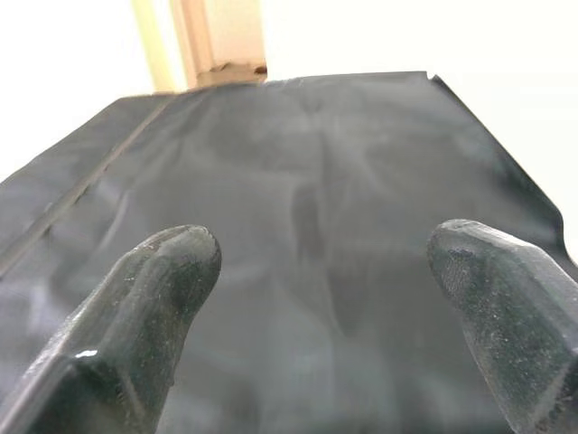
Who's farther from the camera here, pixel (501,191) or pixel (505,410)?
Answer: pixel (501,191)
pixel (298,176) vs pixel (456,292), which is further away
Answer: pixel (298,176)
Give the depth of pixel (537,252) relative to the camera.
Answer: 0.072m
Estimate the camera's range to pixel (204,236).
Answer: 0.094m
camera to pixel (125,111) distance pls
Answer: 0.575m
